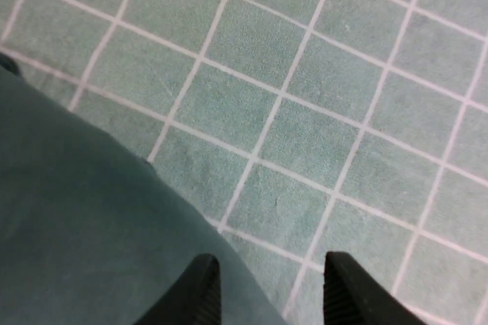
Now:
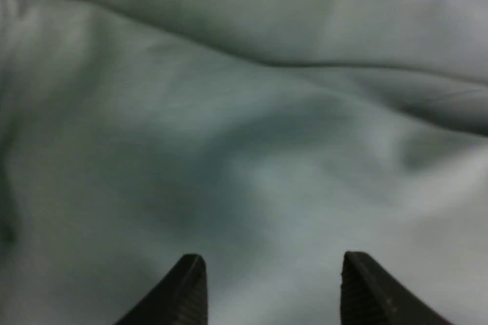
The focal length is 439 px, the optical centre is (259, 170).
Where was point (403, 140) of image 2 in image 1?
out of view
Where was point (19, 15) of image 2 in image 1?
out of view
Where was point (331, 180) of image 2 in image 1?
out of view
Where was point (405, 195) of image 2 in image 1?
out of view
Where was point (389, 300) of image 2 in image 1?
on the gripper
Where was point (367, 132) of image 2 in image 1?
out of view
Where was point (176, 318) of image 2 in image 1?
on the gripper
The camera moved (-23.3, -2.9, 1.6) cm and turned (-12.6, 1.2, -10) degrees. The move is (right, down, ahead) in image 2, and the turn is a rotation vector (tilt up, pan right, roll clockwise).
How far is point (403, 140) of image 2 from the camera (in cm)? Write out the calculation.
Match in image 1: out of view, so can't triangulate
Depth ≈ 18.5 cm
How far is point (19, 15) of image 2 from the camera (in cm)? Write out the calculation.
Match in image 1: out of view, so can't triangulate
Depth ≈ 17.7 cm
